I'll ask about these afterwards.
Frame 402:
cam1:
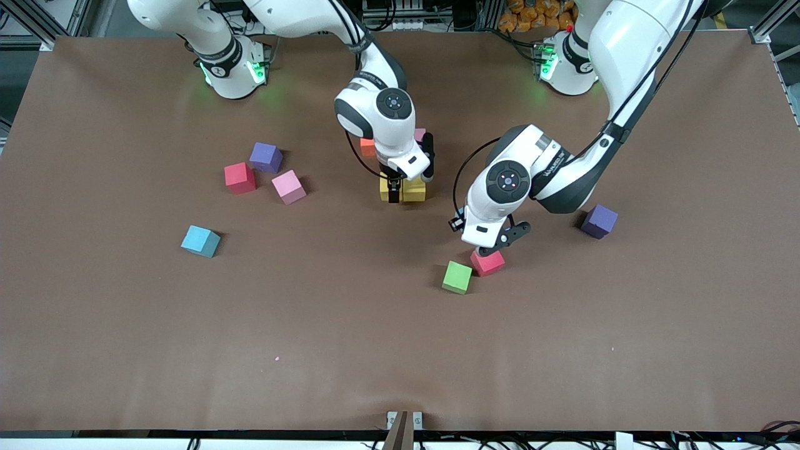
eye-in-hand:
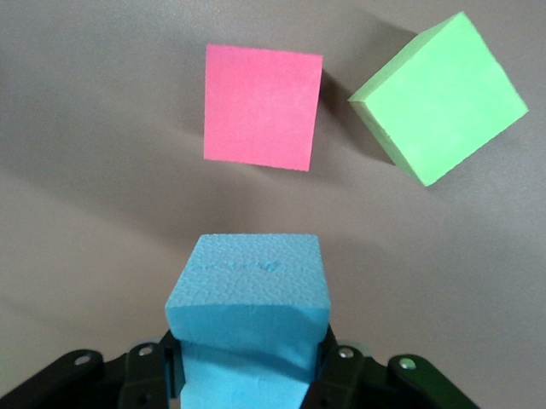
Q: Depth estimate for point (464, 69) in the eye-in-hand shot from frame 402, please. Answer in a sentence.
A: The z-distance from the camera to point (464, 69) in the eye-in-hand shot from frame 402 is 16.0 cm.
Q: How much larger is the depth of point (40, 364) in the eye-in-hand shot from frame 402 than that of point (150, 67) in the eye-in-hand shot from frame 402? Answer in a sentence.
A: The distance from the camera to point (40, 364) in the eye-in-hand shot from frame 402 exceeds that to point (150, 67) in the eye-in-hand shot from frame 402 by 9.7 cm.
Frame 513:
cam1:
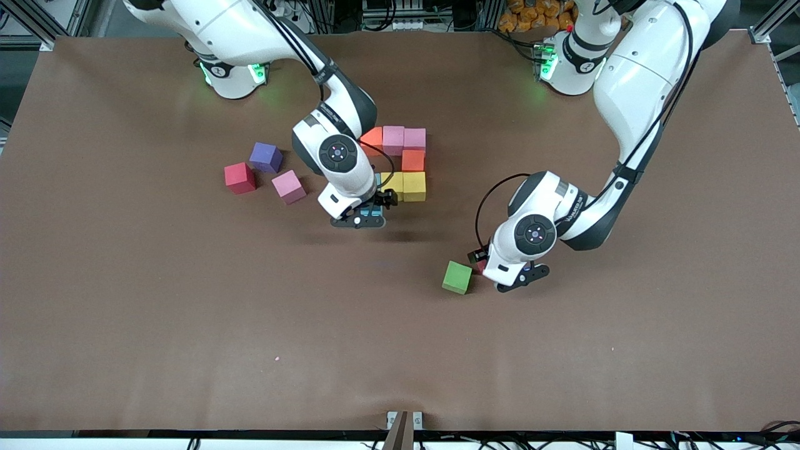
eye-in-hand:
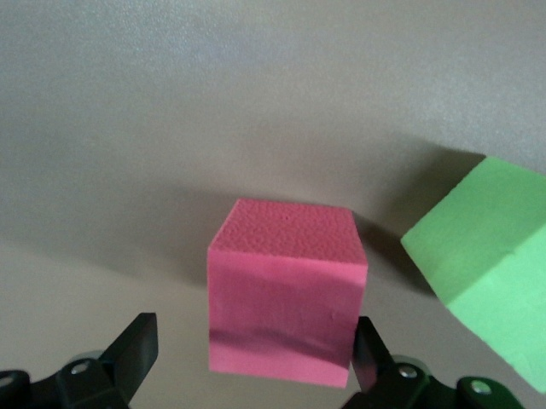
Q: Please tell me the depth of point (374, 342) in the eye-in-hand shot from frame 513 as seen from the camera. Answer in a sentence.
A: Point (374, 342) in the eye-in-hand shot from frame 513 is at a depth of 12.5 cm.
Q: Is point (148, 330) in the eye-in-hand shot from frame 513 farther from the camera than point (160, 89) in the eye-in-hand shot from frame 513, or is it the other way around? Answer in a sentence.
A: Between point (148, 330) in the eye-in-hand shot from frame 513 and point (160, 89) in the eye-in-hand shot from frame 513, the greater distance from the camera belongs to point (160, 89) in the eye-in-hand shot from frame 513.
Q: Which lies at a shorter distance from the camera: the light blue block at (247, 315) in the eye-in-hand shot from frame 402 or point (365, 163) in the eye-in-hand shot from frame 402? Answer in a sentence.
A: Of the light blue block at (247, 315) in the eye-in-hand shot from frame 402 and point (365, 163) in the eye-in-hand shot from frame 402, the camera is closer to the light blue block at (247, 315) in the eye-in-hand shot from frame 402.
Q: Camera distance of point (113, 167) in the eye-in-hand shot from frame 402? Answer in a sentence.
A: The camera sees point (113, 167) in the eye-in-hand shot from frame 402 at a depth of 25.4 cm.
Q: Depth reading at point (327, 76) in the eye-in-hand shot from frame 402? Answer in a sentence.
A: Point (327, 76) in the eye-in-hand shot from frame 402 appears at a camera distance of 22.1 cm.
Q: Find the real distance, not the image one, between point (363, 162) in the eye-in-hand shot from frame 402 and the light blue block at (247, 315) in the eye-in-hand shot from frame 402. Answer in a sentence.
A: From point (363, 162) in the eye-in-hand shot from frame 402 to the light blue block at (247, 315) in the eye-in-hand shot from frame 402 it is 15.6 cm.
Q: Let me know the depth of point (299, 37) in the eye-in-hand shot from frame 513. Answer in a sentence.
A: Point (299, 37) in the eye-in-hand shot from frame 513 is at a depth of 15.0 cm.
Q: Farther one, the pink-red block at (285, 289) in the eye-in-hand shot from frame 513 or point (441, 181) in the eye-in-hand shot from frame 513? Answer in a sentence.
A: For the pink-red block at (285, 289) in the eye-in-hand shot from frame 513 versus point (441, 181) in the eye-in-hand shot from frame 513, the deeper object is point (441, 181) in the eye-in-hand shot from frame 513.
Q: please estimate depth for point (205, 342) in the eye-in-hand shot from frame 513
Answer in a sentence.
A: In camera coordinates, point (205, 342) in the eye-in-hand shot from frame 513 has a depth of 21.3 cm.
